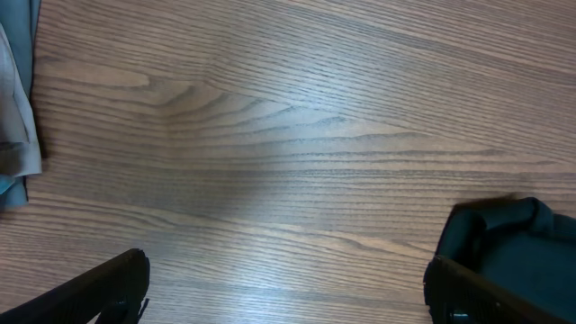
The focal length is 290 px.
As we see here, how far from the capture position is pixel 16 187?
256 millimetres

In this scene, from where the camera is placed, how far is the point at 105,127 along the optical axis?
26.5 cm

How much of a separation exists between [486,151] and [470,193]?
0.161 feet

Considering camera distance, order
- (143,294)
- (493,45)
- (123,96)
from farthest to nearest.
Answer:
(493,45) > (123,96) > (143,294)

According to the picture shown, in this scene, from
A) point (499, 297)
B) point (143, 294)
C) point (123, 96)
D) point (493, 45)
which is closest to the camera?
point (499, 297)

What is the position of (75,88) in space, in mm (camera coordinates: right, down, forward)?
(-190, -66, 256)

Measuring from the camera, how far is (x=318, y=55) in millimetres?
280

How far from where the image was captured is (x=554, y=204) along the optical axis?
1.134 ft

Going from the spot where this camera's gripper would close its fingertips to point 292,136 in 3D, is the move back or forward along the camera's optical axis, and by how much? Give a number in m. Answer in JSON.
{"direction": "forward", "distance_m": 0.194}

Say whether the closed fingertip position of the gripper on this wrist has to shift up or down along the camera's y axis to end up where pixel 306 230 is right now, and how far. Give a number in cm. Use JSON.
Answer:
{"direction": "down", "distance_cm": 3.8}

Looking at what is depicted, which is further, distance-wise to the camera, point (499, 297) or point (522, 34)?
point (522, 34)

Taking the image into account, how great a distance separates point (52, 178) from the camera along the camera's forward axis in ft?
0.872

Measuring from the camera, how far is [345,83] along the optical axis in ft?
0.943

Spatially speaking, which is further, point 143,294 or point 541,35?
point 541,35

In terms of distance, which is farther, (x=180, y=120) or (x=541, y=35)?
(x=541, y=35)

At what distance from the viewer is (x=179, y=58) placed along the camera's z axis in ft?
0.864

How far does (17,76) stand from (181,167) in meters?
0.143

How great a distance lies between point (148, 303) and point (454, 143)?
0.364 m

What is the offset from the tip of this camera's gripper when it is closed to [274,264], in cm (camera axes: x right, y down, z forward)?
(-1.6, 7.3, 21.4)

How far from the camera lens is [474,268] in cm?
31.3

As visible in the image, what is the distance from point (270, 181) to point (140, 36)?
176 millimetres

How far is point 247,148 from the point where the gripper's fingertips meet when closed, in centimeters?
20.0

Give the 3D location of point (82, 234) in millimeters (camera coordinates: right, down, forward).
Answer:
(-199, 69, 278)

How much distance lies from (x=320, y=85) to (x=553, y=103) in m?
0.266

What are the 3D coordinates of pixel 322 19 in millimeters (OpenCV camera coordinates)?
(31, -136, 275)

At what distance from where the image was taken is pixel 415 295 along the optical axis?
0.340 m

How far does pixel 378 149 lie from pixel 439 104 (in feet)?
0.264
